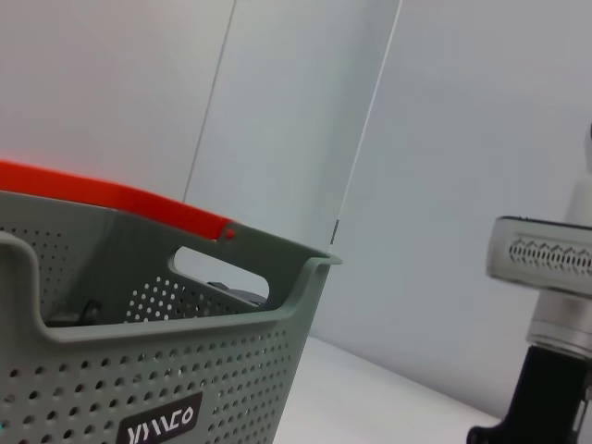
- depth at the surface at [283, 298]: 45 cm.
- viewer distance to the surface at [219, 118]: 65 cm.
- the surface at [219, 118] to the surface at [125, 69] straight line: 14 cm.
- the surface at [125, 69] observed depth: 52 cm.
- depth at the surface at [386, 30]: 93 cm.
- the surface at [160, 279] z distance from camera: 52 cm.
